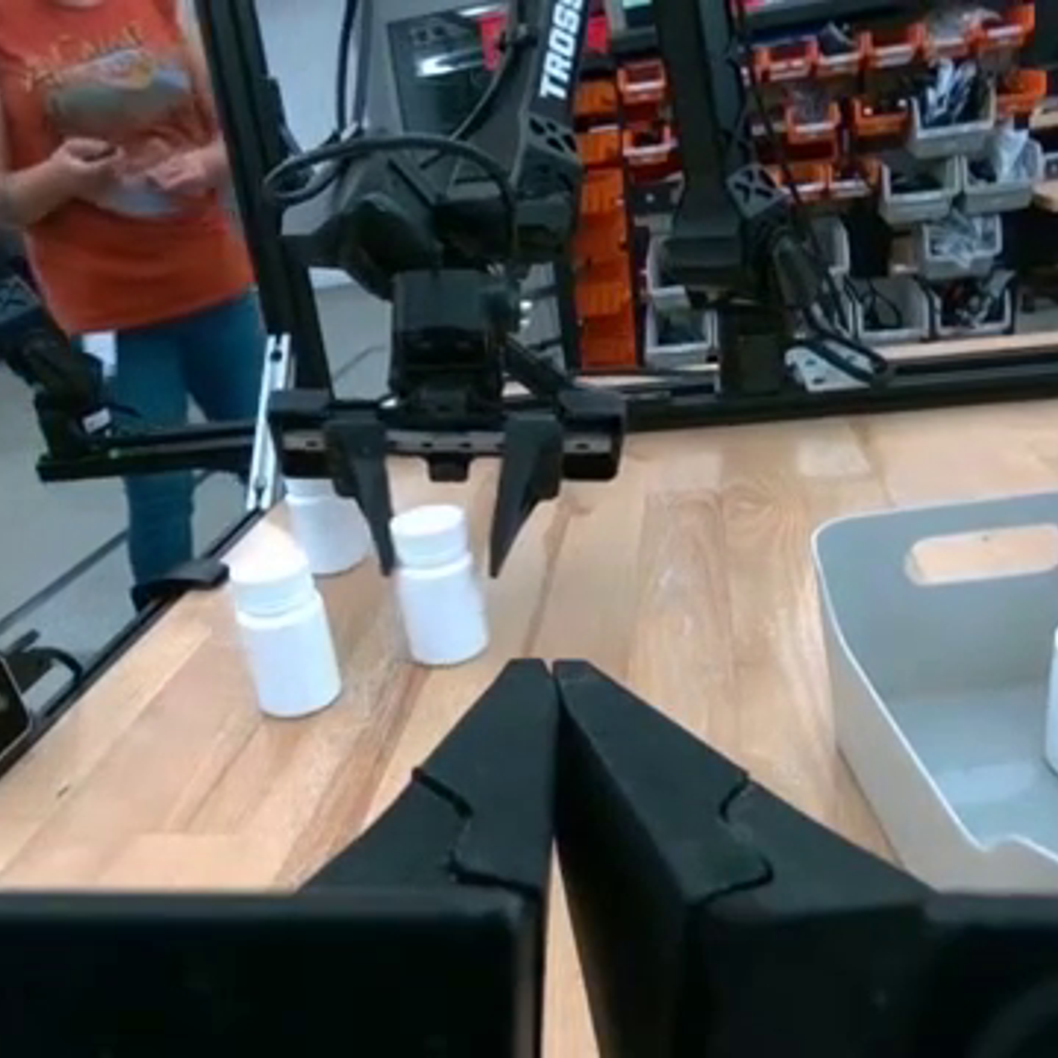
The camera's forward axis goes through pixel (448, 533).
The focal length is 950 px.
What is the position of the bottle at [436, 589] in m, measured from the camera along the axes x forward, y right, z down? (0.444, -0.007, 0.025)
